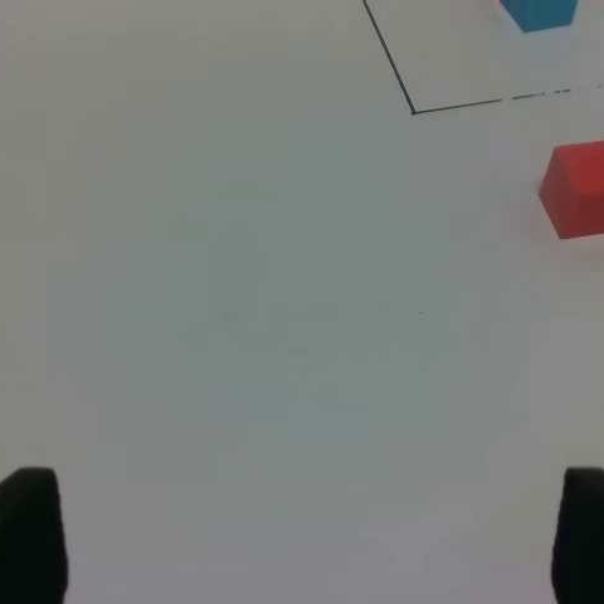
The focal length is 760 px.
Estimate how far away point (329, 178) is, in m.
0.50
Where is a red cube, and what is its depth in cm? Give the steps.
Location: (592, 189)
Opposite edges: (585, 143), (598, 233)
Size in pixels = √((598 − 585)² + (233 − 143)²) = 91 px
True size ≈ 5.3 cm
Distance = focal length × true size / size in pixels = 760 × 5.3 / 91 = 44.3 cm
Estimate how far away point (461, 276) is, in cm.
43.8
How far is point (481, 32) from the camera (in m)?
0.60
